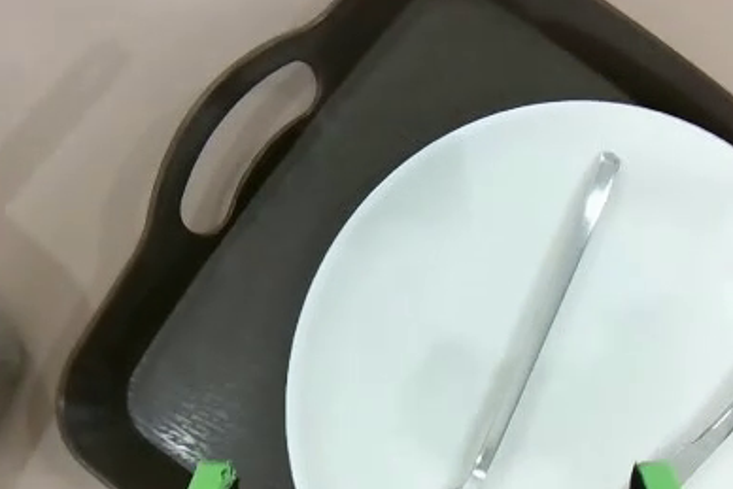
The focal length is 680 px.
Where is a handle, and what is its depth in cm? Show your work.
Pixel: (563, 263)
Edge pixels: (470, 474), (611, 154)
Apparent size = sqrt((611 - 470)^2 + (474 - 154)^2) = 350 px
Physical size: about 15.1 cm
Depth = focal length * physical size / apparent size = 680 * 15.1 / 350 = 29.3 cm
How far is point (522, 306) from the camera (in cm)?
29.0
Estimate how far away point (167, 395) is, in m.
0.273
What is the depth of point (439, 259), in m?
0.280
